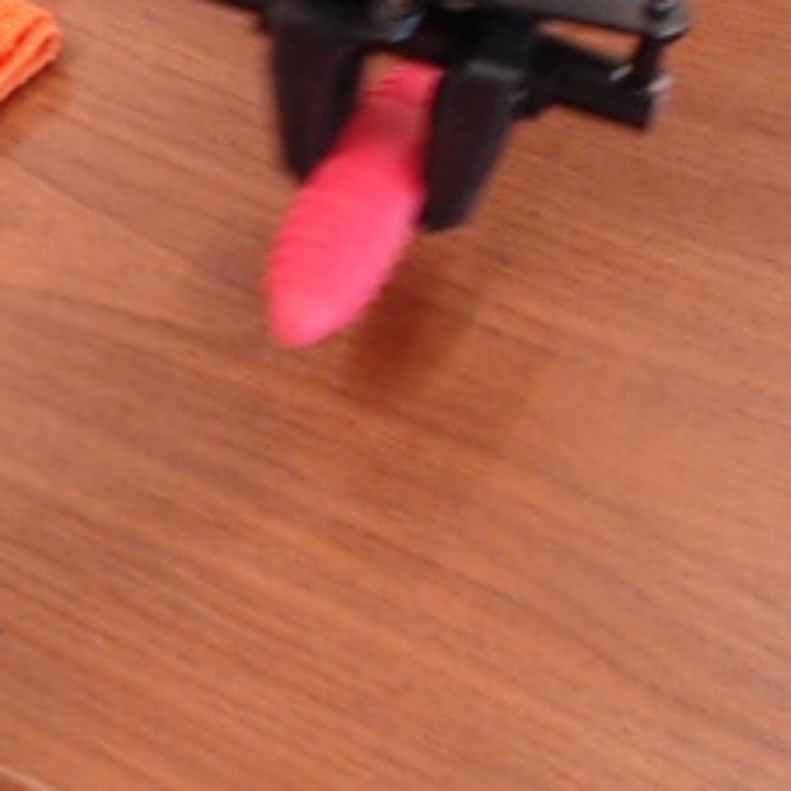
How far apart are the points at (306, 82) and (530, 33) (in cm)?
4.7
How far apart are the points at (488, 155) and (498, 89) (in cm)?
1.9
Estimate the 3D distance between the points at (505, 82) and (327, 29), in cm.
3.6
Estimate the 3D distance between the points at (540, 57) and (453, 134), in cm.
2.3
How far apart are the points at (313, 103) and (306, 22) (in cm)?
2.1
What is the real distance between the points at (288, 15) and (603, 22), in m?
0.061
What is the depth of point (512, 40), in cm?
41.1
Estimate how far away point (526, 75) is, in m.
0.406
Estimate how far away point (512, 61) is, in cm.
40.8
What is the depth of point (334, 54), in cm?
41.6
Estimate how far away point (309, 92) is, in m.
0.426
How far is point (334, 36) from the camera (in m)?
0.413
